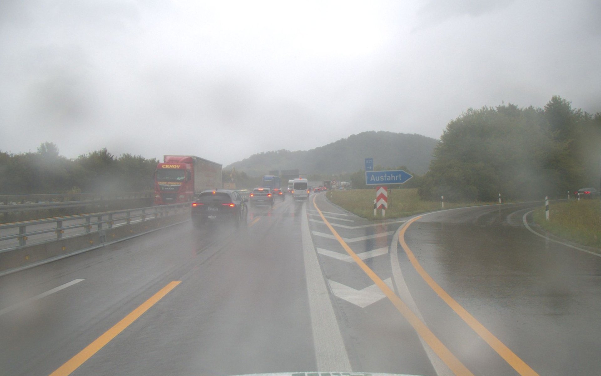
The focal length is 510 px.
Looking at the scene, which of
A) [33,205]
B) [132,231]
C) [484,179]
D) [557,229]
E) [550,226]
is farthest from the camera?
[484,179]

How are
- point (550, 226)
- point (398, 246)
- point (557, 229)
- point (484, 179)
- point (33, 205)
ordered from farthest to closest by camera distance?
point (484, 179) → point (398, 246) → point (550, 226) → point (557, 229) → point (33, 205)

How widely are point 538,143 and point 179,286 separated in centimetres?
7133

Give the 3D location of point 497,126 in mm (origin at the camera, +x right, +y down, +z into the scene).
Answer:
(25843, -7532, 67906)

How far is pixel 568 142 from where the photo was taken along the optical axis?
72.9 metres

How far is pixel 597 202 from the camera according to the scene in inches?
1304

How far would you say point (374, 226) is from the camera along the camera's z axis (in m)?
28.6

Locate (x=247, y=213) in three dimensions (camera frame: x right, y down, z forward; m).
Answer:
(-2.05, 0.95, 17.83)

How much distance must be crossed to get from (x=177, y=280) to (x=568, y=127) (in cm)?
8085

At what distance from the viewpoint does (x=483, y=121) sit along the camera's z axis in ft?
235

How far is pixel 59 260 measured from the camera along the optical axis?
1077 cm

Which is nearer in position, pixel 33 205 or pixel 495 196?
pixel 33 205

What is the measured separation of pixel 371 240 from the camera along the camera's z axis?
28.5m

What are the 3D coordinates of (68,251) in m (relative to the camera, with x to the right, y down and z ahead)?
(-5.15, 1.38, 10.96)

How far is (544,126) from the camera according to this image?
7598 cm

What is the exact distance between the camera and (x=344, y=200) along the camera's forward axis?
28.7m

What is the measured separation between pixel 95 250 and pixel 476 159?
189 ft

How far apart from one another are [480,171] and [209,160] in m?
49.3

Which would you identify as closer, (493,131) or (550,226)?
(550,226)

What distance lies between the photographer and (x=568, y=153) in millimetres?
73676

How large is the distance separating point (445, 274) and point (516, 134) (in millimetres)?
46244

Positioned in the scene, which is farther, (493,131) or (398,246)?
(493,131)

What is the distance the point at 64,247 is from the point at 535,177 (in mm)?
63139
